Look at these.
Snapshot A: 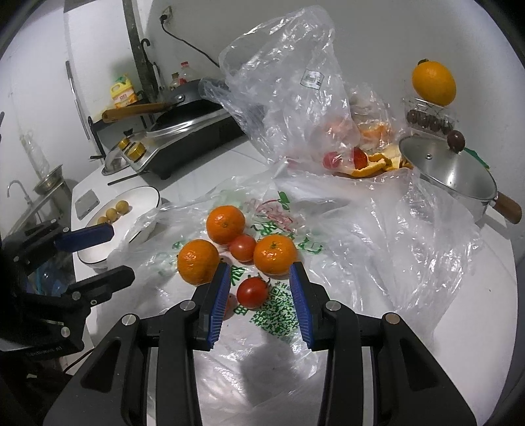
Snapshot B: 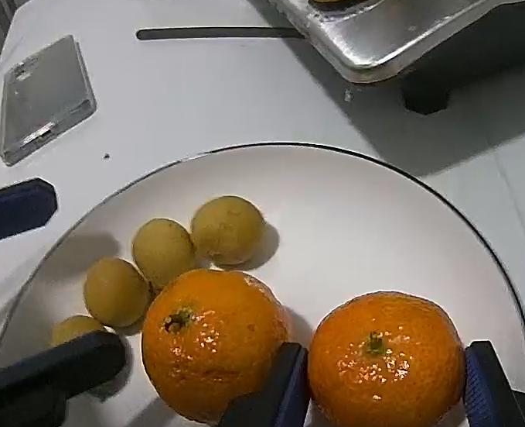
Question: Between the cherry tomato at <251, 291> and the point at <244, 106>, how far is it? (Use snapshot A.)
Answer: Roughly 36.4 cm

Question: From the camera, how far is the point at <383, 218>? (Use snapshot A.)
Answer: Roughly 12.1 cm

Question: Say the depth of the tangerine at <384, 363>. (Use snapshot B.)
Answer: Roughly 10.0 cm

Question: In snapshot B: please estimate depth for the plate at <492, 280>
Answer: Roughly 12.3 cm

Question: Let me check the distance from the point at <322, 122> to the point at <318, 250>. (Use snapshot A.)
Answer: Roughly 18.4 cm

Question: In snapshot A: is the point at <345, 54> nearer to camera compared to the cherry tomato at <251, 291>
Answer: No

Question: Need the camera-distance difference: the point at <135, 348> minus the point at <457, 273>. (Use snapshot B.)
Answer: Roughly 3.4 cm

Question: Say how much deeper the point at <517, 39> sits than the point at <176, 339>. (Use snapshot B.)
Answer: Roughly 6.7 cm

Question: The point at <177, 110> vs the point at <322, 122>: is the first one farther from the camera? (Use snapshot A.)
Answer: Yes

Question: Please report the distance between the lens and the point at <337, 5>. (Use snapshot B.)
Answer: Roughly 17.9 cm

